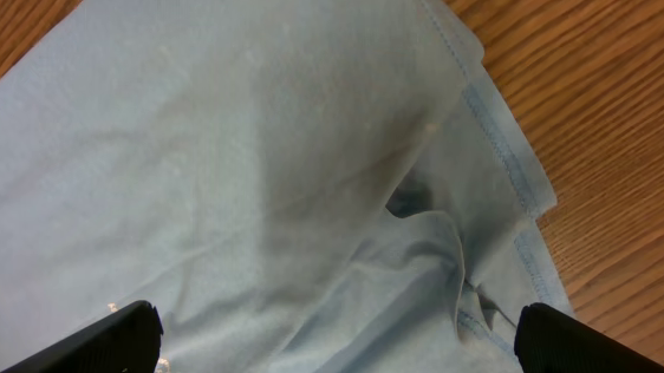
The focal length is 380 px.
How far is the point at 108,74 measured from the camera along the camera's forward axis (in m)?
0.198

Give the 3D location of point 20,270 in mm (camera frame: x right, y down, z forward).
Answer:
(-195, 53, 241)

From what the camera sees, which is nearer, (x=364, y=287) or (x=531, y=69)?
(x=531, y=69)

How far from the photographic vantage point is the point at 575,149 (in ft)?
0.634

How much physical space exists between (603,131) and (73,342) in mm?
226

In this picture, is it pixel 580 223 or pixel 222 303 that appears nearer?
pixel 580 223

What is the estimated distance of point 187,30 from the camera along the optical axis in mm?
188

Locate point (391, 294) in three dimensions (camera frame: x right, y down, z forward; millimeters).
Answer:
(36, 64, 228)

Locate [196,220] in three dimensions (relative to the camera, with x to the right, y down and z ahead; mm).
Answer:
(-77, 19, 221)

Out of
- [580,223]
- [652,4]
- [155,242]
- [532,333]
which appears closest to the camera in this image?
[532,333]

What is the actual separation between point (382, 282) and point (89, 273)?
0.590 feet

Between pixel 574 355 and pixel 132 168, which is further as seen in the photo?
pixel 132 168

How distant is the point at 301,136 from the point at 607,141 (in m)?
0.156

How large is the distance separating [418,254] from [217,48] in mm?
153

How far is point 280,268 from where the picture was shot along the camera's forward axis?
227 mm

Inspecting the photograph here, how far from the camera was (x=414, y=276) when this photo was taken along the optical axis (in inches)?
8.77

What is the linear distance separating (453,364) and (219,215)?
0.562 ft

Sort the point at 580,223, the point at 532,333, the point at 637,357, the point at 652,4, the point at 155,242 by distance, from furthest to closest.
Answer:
the point at 155,242, the point at 580,223, the point at 652,4, the point at 532,333, the point at 637,357

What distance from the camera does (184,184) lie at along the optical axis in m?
0.214

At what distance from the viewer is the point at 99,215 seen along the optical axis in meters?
0.225

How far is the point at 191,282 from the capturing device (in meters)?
0.234

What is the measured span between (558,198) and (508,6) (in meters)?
0.102

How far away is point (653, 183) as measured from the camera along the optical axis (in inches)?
7.70
